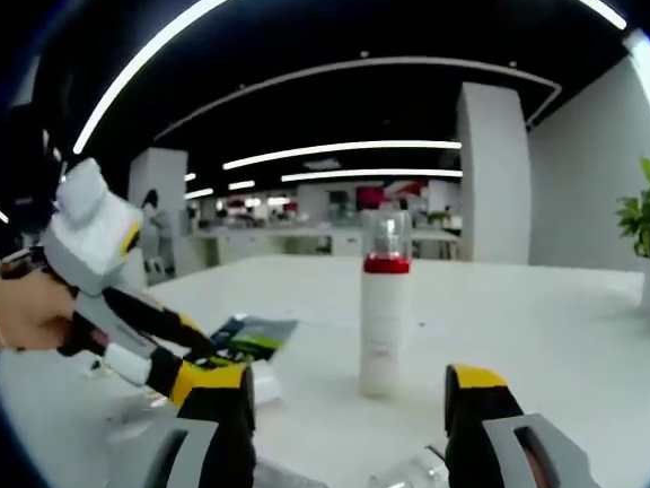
Planning a pinch grasp on the tall white bottle: how wide is it? 1.4 in
Guess how far the tall white bottle is from the lens. 7.0 in
